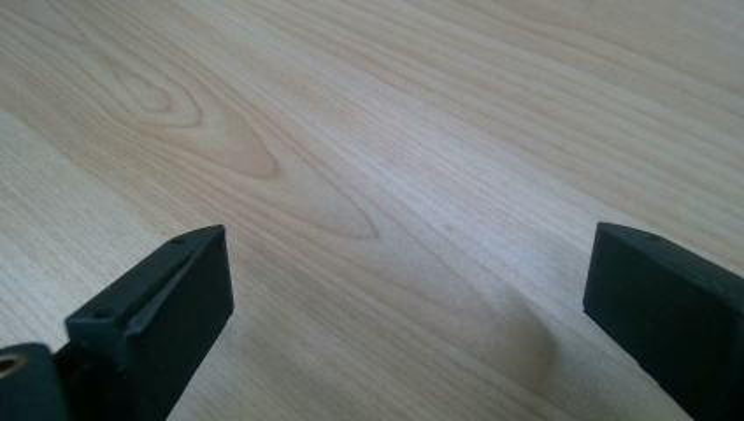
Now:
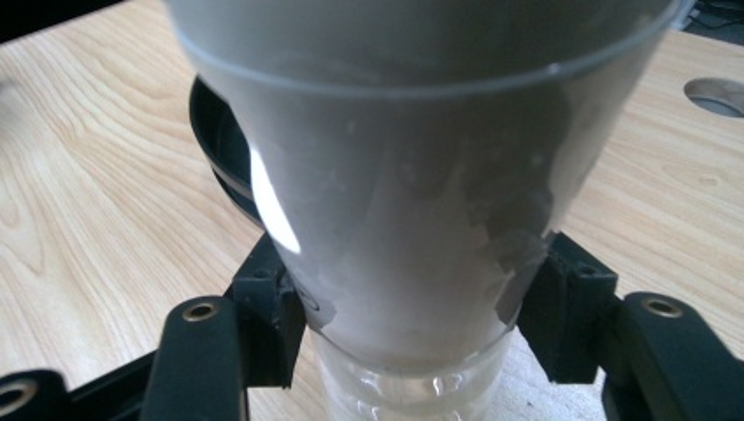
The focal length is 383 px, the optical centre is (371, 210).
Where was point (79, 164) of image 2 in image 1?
out of view
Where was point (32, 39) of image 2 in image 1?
out of view
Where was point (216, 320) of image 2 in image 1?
on the gripper
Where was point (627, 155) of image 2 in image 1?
out of view
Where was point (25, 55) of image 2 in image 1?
out of view
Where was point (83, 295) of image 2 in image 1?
out of view
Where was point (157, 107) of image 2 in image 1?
out of view
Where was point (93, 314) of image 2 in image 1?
out of view
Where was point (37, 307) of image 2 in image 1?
out of view
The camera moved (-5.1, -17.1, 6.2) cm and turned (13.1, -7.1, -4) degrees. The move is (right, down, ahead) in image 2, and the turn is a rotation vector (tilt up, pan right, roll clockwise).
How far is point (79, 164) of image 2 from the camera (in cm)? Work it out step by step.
Same point in image 1: out of view, so can't triangulate
Depth ≈ 25.9 cm
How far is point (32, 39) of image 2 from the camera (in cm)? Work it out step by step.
Same point in image 1: out of view, so can't triangulate
Depth ≈ 37.9 cm
